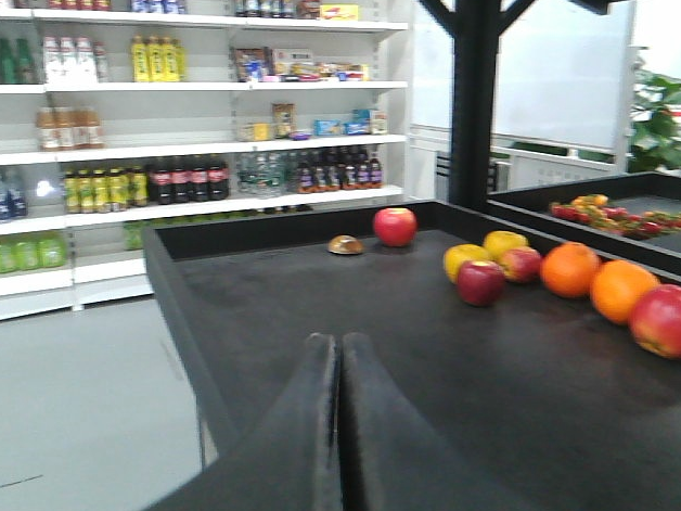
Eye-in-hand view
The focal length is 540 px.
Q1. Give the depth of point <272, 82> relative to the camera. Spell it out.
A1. Two hundred seventy-three centimetres.

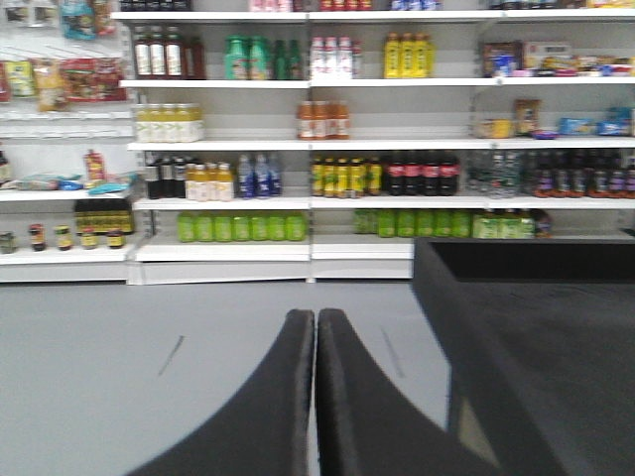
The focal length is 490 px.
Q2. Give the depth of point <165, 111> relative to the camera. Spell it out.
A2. Two hundred forty centimetres.

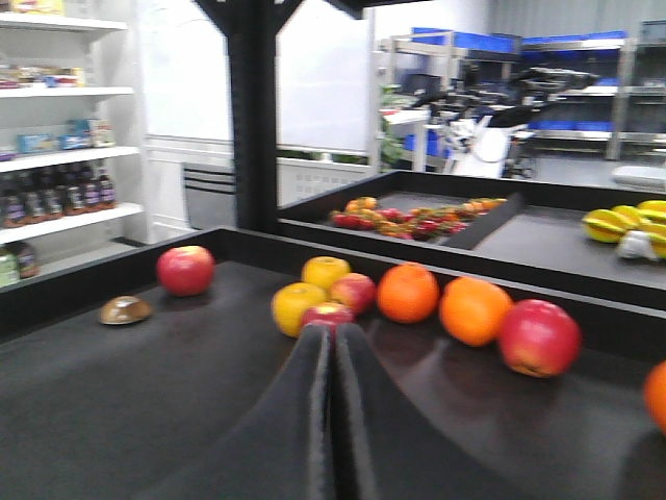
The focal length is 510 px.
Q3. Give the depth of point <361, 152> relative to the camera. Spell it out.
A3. One hundred sixty-eight centimetres.

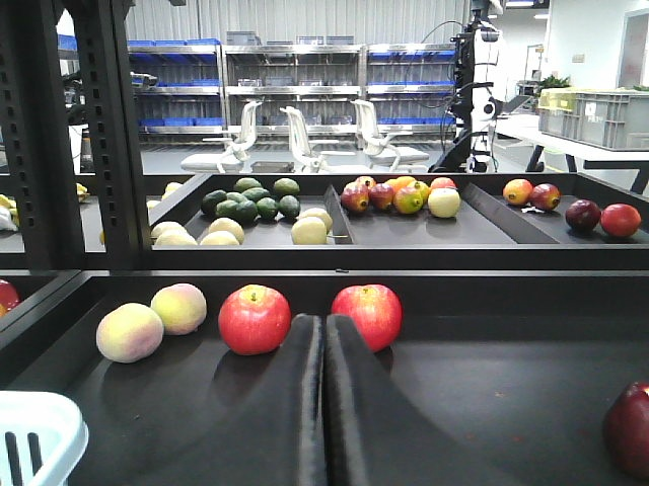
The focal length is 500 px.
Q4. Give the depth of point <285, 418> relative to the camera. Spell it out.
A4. Seven centimetres.

